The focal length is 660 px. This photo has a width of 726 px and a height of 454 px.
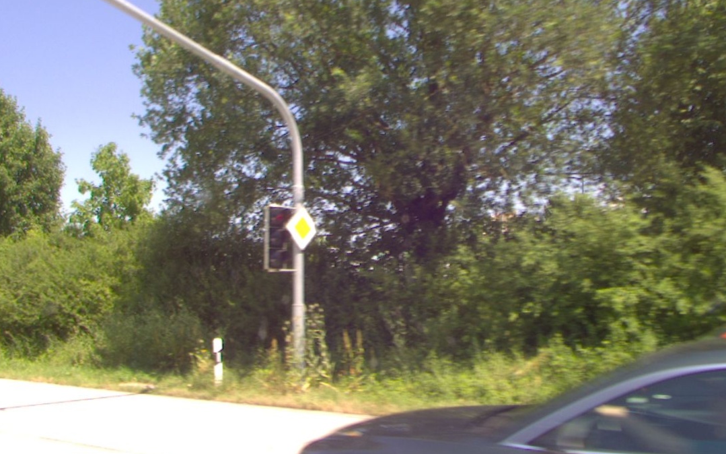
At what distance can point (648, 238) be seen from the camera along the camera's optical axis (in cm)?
1230

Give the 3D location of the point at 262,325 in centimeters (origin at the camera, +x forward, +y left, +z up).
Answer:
(1645, 254, -237)

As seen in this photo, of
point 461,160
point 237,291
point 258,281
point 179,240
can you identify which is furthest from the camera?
point 179,240

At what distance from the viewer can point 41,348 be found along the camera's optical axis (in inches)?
799

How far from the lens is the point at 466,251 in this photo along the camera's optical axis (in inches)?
632

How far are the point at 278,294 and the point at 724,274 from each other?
9515 millimetres

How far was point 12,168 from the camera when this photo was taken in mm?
32594

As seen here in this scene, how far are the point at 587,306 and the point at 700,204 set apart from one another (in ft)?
10.3

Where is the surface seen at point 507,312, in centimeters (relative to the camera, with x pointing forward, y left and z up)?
(1316, -290, -164)

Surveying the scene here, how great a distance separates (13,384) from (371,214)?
351 inches

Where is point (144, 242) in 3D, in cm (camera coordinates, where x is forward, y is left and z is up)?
(2126, 704, -48)

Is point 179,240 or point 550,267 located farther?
point 179,240

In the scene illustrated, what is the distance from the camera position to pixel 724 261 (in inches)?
452

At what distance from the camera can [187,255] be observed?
20784mm

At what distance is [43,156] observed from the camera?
34238mm

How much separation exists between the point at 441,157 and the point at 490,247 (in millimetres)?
2693

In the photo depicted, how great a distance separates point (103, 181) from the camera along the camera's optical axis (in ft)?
80.4

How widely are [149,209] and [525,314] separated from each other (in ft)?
52.9

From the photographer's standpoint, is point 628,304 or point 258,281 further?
point 258,281

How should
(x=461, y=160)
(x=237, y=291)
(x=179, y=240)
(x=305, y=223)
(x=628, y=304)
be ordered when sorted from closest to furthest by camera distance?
(x=628, y=304)
(x=305, y=223)
(x=461, y=160)
(x=237, y=291)
(x=179, y=240)

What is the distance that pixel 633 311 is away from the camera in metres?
11.6

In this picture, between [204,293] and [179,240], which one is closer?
[204,293]

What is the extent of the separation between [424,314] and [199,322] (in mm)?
5935
